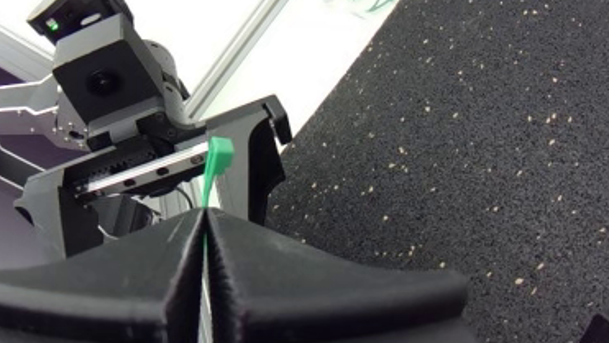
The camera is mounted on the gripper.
More than 40 mm between the camera and the spot at [201, 217]? (yes/no) Answer: Yes
Is it the spot at [12, 71] or the spot at [91, 332] that's closer to the camera? Answer: spot at [91, 332]
Guess how far the spot at [378, 146] is from the lens. Report lengths in mm. No need to be exact. Number only. Answer: 403
the depth at the spot at [355, 48]? Report lengths in mm. No need to be exact. Number only. Answer: 518
Which object lies further away from the lens, the spot at [380, 156] or the spot at [155, 68]? Answer: spot at [380, 156]
The spot at [380, 156] and the spot at [378, 146]: distance? Report lengths in mm. No need to be exact. Number only. Answer: 13
how far the spot at [155, 68] from the spot at [91, 332]
Report lengths in mm. No need to be exact. Number only. Answer: 178
